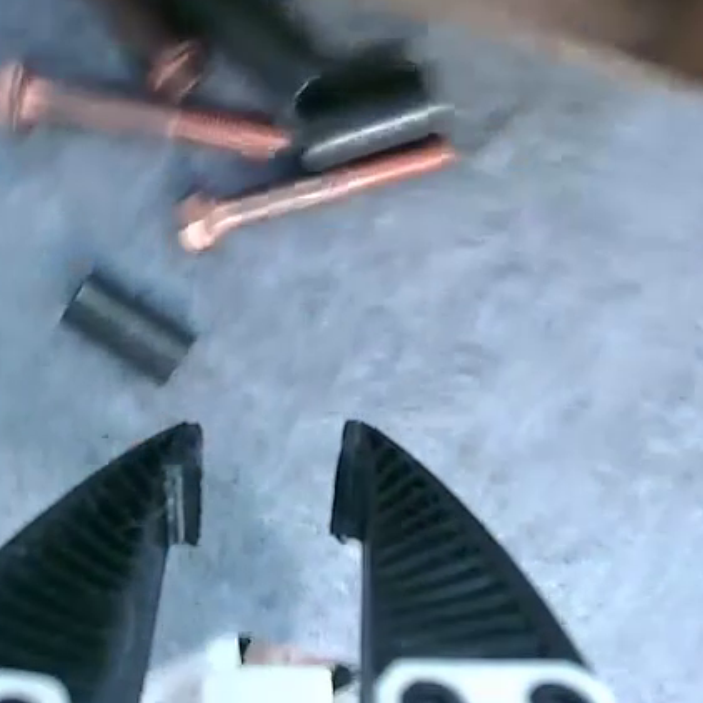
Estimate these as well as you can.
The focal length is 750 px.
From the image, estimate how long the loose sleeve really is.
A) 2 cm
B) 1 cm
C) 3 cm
C

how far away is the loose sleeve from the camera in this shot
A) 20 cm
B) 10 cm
A

